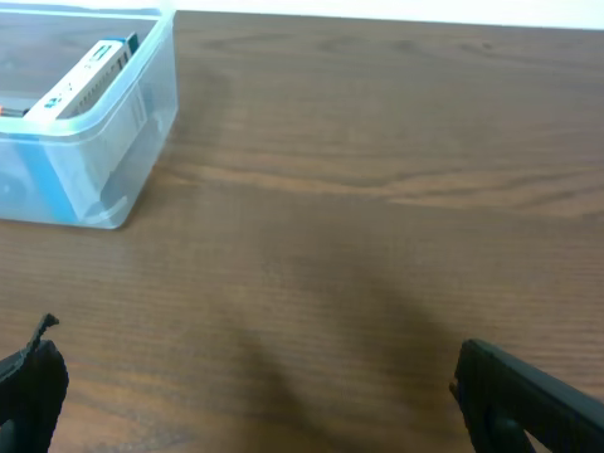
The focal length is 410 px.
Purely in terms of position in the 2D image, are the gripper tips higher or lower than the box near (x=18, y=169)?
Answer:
Lower.
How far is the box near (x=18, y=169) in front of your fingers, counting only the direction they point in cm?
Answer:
Roughly 17.2 cm.
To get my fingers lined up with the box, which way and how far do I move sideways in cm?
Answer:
15.0 cm left.
